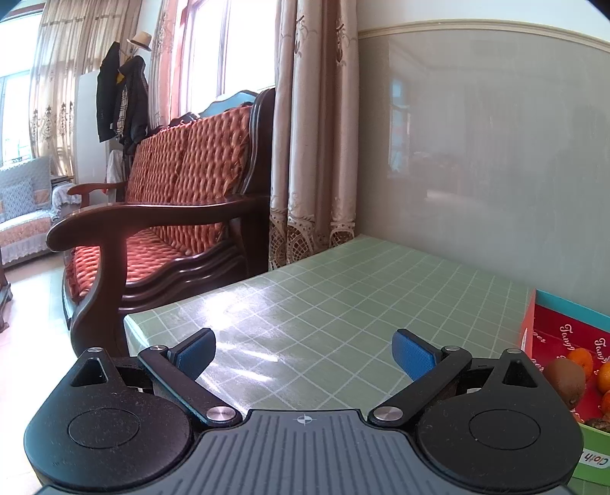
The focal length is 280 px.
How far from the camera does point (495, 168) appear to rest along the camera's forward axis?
1.477ft

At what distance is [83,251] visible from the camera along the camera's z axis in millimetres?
785

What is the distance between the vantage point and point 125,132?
1552mm

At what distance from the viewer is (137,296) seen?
0.576m

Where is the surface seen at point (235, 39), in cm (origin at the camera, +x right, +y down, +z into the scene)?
(-33.1, -107.5, 102.0)

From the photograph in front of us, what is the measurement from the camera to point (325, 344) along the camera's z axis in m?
0.290

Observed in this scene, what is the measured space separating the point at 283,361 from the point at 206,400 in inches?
8.07

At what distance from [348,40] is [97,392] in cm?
72.6

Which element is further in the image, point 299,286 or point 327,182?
point 327,182

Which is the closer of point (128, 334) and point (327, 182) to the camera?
point (128, 334)

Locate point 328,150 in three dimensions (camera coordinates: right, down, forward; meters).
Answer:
(0.055, -0.266, 0.631)

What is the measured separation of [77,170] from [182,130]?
1.928 metres

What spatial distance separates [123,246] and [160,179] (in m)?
0.816

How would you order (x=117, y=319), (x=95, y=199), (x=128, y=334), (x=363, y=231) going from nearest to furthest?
1. (x=128, y=334)
2. (x=117, y=319)
3. (x=363, y=231)
4. (x=95, y=199)

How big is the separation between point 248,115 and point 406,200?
0.501 m

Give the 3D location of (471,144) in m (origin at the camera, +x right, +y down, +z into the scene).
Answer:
(0.340, -0.244, 0.473)

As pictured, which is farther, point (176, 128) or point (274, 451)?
point (176, 128)

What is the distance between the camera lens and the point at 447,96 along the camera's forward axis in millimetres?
474

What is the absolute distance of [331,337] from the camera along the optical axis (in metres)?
0.301

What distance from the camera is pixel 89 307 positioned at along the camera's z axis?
48.5cm

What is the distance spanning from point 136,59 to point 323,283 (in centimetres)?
222.1

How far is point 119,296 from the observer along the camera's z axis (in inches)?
20.84

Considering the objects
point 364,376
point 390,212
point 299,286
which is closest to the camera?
point 364,376
